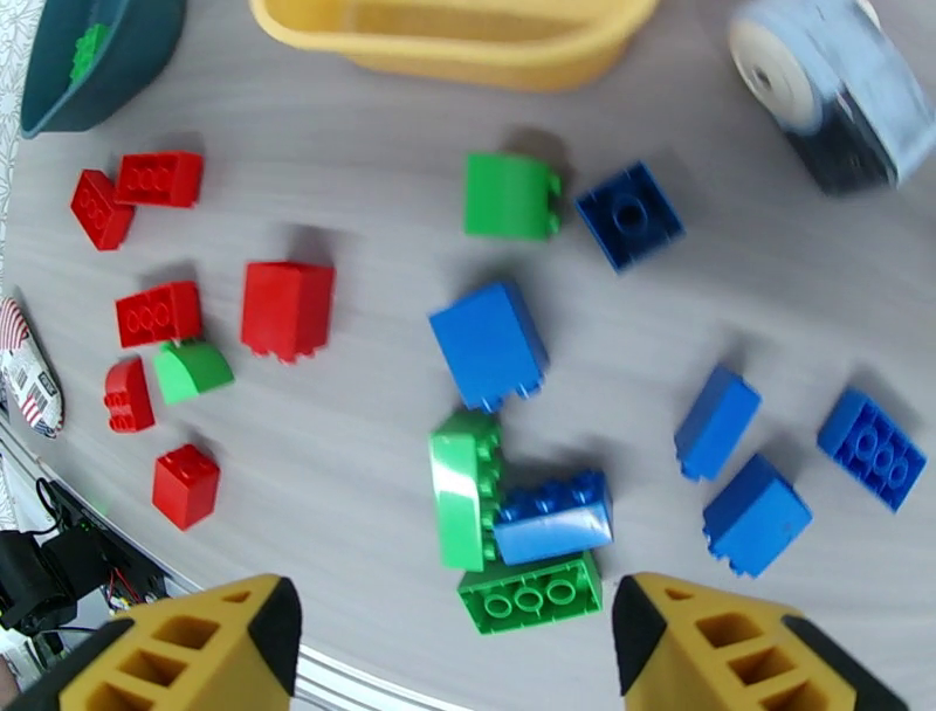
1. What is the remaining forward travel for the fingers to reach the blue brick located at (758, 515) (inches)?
around 2.3 in
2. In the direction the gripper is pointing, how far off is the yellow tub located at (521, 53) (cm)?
around 9.6 cm
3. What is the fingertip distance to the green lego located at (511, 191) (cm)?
around 13.9 cm
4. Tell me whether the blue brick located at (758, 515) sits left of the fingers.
no
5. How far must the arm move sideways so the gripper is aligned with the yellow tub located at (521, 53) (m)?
right 0.015 m
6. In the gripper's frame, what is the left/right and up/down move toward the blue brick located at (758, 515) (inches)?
right 4.5 in; down 1.7 in
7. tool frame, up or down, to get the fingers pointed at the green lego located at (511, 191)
up
